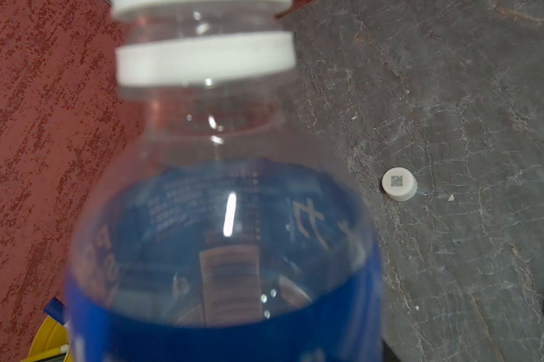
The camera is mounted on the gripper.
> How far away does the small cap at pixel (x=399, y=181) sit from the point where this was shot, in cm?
Around 30.2 cm.
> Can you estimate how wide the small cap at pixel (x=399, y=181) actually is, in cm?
Around 3.1 cm.
